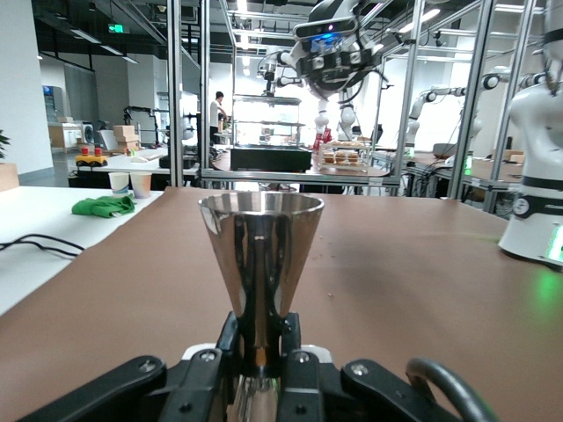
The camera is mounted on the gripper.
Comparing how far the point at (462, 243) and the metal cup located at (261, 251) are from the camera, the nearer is the metal cup located at (261, 251).
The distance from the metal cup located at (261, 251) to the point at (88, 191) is 140 cm.
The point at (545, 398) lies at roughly 37 cm from the camera.
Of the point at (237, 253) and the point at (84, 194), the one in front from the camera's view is the point at (237, 253).
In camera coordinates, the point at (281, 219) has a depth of 11 cm.
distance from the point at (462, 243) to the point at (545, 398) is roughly 56 cm
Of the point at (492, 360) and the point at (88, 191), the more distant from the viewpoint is the point at (88, 191).
